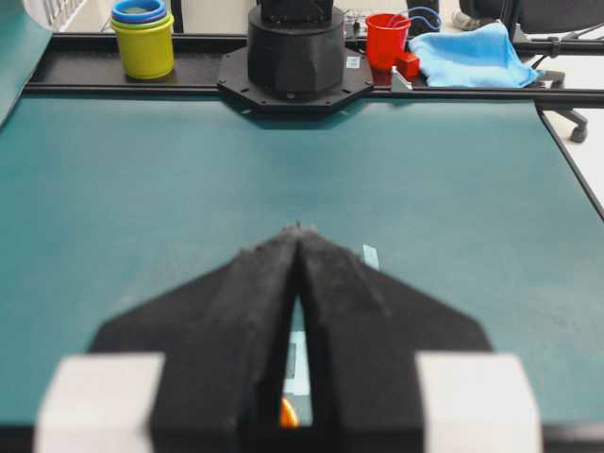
Tell me the distance between the camera and the red cup at (387,39). Close to 0.792 m.
Does the blue cloth at (473,56) or pixel (123,183) sit farther from the camera? The blue cloth at (473,56) is more distant.
Looking at this photo, is pixel (52,225) farther from the camera than pixel (325,95)? no
Depth to pixel (77,173), please. Its depth is about 0.633 m.
For this image, determine the depth of pixel (577,234). Estimated at 0.560 m.
